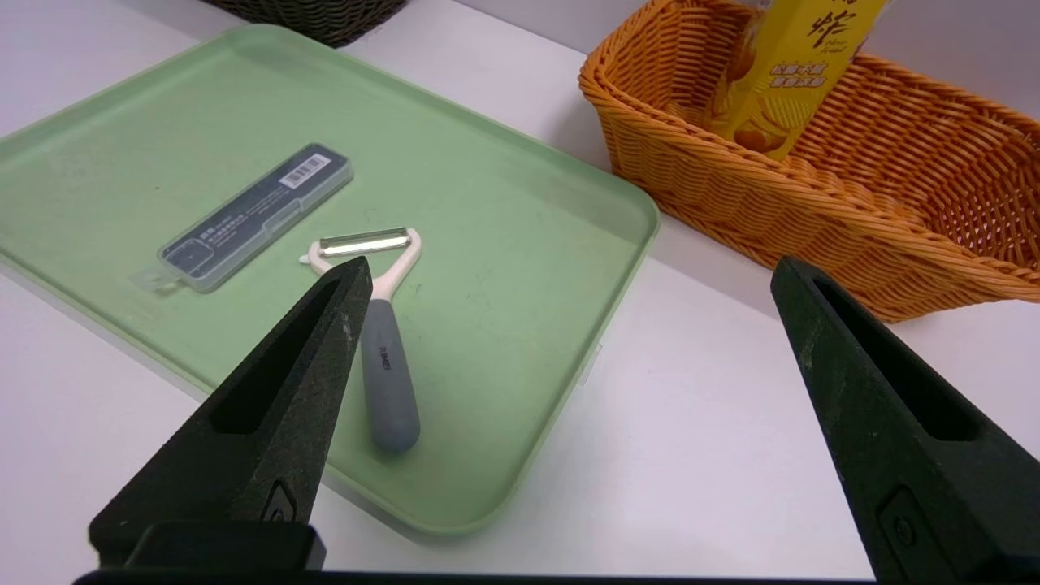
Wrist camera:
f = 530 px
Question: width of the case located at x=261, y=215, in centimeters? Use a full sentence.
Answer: From the image, the width of the case located at x=261, y=215 is estimated at 3.7 centimeters.

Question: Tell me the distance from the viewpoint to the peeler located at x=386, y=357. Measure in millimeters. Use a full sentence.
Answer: Seen from the camera, the peeler located at x=386, y=357 lies at a depth of 258 millimeters.

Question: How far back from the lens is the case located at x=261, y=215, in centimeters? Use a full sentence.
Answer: The camera sees the case located at x=261, y=215 at a depth of 31.0 centimeters.

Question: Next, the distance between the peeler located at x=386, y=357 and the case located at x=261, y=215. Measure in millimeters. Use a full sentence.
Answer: The peeler located at x=386, y=357 and the case located at x=261, y=215 sit about 128 millimeters from each other.

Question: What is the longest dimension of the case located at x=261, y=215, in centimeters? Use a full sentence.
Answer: Lengthwise, the case located at x=261, y=215 comes in at around 12.4 centimeters.

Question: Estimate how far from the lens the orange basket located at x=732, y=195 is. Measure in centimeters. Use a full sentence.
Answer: Along the camera's viewing axis, the orange basket located at x=732, y=195 is 32.5 centimeters out.

